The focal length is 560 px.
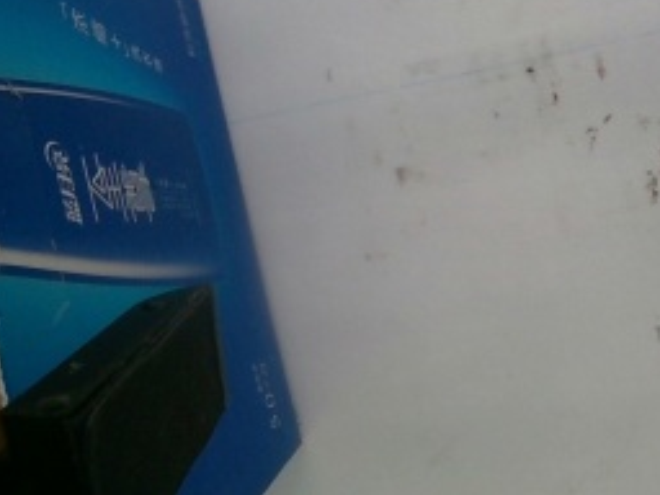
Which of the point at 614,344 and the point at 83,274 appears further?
the point at 614,344

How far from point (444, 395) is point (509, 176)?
4.38 inches

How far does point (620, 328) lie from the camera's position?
24.9cm

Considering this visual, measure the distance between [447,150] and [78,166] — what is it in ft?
0.52

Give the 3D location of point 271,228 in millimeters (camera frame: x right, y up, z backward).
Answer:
(-27, 9, -284)

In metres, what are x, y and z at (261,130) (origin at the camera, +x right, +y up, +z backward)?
(-0.032, 0.057, -0.282)

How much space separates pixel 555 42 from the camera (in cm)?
24.9

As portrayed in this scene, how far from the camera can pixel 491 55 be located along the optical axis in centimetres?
25.5

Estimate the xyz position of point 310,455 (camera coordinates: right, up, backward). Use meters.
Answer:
(-0.009, -0.107, -0.287)

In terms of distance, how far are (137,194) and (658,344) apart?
0.23 m

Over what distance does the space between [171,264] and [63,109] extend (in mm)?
60

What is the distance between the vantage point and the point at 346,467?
28.3 cm

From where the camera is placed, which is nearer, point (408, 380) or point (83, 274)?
point (83, 274)

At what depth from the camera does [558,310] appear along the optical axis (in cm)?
25.5

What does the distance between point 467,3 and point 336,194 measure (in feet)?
0.35

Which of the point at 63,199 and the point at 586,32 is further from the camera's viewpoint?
the point at 586,32

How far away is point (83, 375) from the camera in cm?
7.2

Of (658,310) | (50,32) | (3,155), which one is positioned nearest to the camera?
(3,155)

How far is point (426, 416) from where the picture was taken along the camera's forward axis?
272 millimetres

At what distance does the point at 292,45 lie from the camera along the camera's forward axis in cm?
27.6

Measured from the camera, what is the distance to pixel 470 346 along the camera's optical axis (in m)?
0.27

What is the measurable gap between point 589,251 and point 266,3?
0.634 ft

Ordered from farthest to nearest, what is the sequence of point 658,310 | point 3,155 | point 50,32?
point 658,310
point 50,32
point 3,155
